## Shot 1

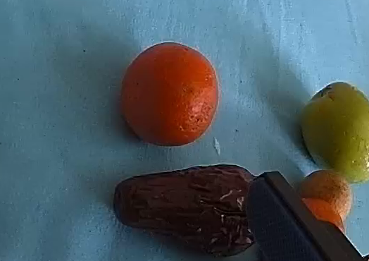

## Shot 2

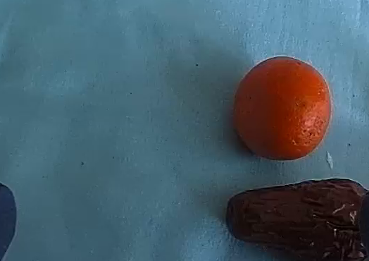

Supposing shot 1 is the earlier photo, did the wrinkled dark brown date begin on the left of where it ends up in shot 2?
yes
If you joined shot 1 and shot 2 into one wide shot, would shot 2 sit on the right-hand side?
no
